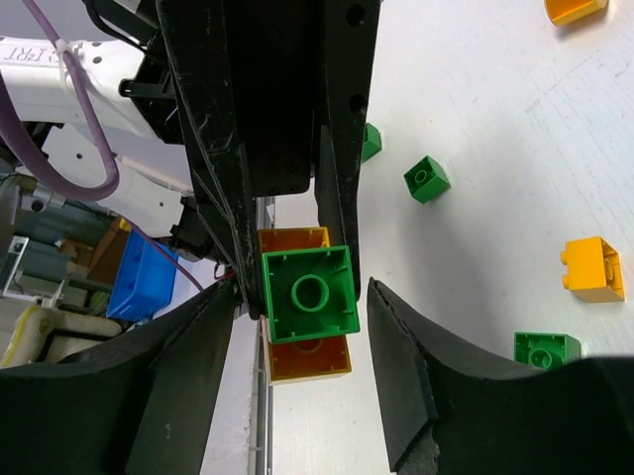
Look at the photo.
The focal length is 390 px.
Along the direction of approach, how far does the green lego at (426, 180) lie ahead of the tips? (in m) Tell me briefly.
0.198 m or so.

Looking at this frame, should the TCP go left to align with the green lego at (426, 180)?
no

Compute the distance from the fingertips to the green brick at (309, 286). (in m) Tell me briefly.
The gap is 0.006 m.

